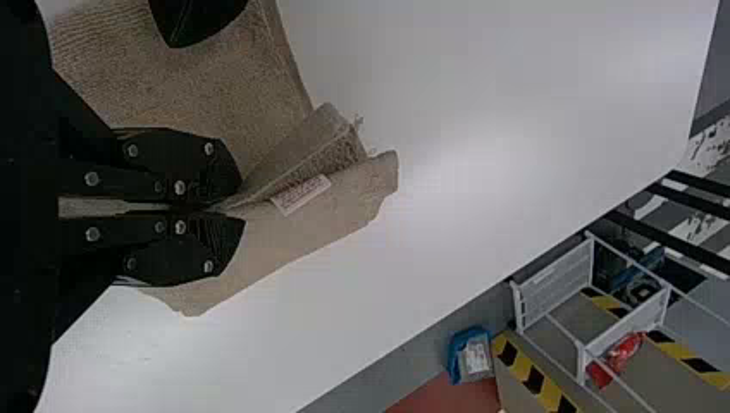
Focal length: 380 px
nearer the camera, the spot at (503, 293) or the spot at (675, 42): The spot at (675, 42)
nearer the camera, the spot at (85, 367) or the spot at (448, 388): The spot at (85, 367)
nearer the camera, the spot at (527, 107) or the spot at (493, 317): The spot at (527, 107)
estimated depth of the spot at (701, 255): 5.4 ft
measured distance the spot at (85, 367) to the spot at (503, 293): 6.4 ft
